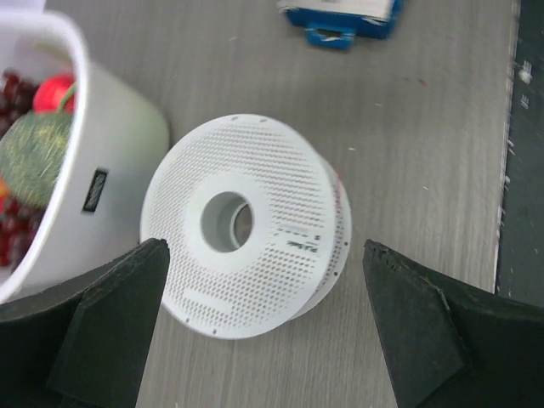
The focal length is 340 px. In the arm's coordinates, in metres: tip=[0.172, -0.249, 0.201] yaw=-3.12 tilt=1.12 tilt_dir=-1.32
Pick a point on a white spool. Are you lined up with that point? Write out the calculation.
White spool: pixel (233, 288)
Where the gripper would land if lowered vertically: (331, 255)
Offset right in the image ≈ -0.086 m
Offset up in the image ≈ -0.026 m
Image right, in the arm's axes = (cos(yaw), sin(yaw)) = (cos(-3.12), sin(-3.12)) = (-1.000, -0.022)
Image up, in the arm's axes = (-sin(yaw), cos(yaw)) = (0.022, -1.000)
Move = offset right · image right + offset up · image up = -0.086 · (-1.000, -0.022) + (-0.026) · (0.022, -1.000) = (0.085, 0.028) m
New position = tip + move = (0.172, -0.249) + (0.085, 0.028) = (0.257, -0.221) m
Length of the move = √(0.085² + 0.028²) = 0.089 m
Lined up (within 0.02 m)? 0.089 ≥ 0.02, so no
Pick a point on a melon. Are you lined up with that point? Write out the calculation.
Melon: pixel (32, 146)
Where the gripper would land if lowered vertically: (331, 255)
Offset right in the image ≈ -0.296 m
Offset up in the image ≈ 0.114 m
Image right, in the arm's axes = (cos(yaw), sin(yaw)) = (cos(-3.12), sin(-3.12)) = (-1.000, -0.022)
Image up, in the arm's axes = (-sin(yaw), cos(yaw)) = (0.022, -1.000)
Move = offset right · image right + offset up · image up = -0.296 · (-1.000, -0.022) + 0.114 · (0.022, -1.000) = (0.299, -0.107) m
New position = tip + move = (0.172, -0.249) + (0.299, -0.107) = (0.471, -0.356) m
Length of the move = √(0.299² + (-0.107)²) = 0.318 m
Lined up (within 0.02 m)? 0.318 ≥ 0.02, so no
